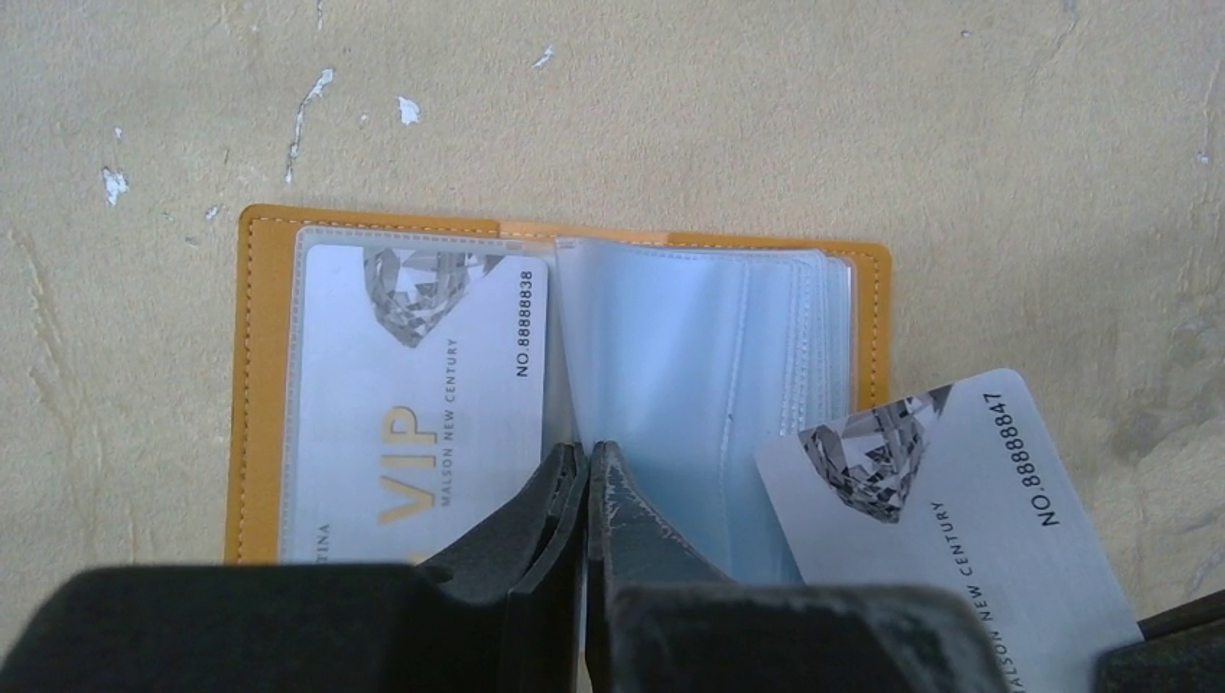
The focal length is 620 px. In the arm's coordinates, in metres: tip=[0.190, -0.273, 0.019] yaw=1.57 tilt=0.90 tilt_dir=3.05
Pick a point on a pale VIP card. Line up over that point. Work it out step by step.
Pale VIP card: pixel (415, 397)
Where the gripper would land: (586, 453)
Offset right in the image ≈ -0.041 m
Offset up in the image ≈ 0.014 m
Image right, in the arm's axes = (cos(yaw), sin(yaw)) = (cos(1.57), sin(1.57)) = (0.001, 1.000)
Image up, in the arm's axes = (-sin(yaw), cos(yaw)) = (-1.000, 0.001)
Move = offset right · image right + offset up · image up = -0.041 · (0.001, 1.000) + 0.014 · (-1.000, 0.001) = (-0.014, -0.041) m
Goal = tip + move = (0.190, -0.273) + (-0.014, -0.041) = (0.176, -0.314) m
Length of the move = √((-0.014)² + (-0.041)²) = 0.043 m
Already lined up (within 0.02 m)? 0.043 ≥ 0.02, so no
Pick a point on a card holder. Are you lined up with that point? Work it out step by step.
Card holder: pixel (269, 224)
Where the gripper would land: (586, 453)
Offset right in the image ≈ -0.078 m
Offset up in the image ≈ 0.056 m
Image right, in the arm's axes = (cos(yaw), sin(yaw)) = (cos(1.57), sin(1.57)) = (0.001, 1.000)
Image up, in the arm's axes = (-sin(yaw), cos(yaw)) = (-1.000, 0.001)
Move = offset right · image right + offset up · image up = -0.078 · (0.001, 1.000) + 0.056 · (-1.000, 0.001) = (-0.056, -0.078) m
Goal = tip + move = (0.190, -0.273) + (-0.056, -0.078) = (0.134, -0.351) m
Length of the move = √((-0.056)² + (-0.078)²) = 0.096 m
Lined up (within 0.02 m)? 0.096 ≥ 0.02, so no
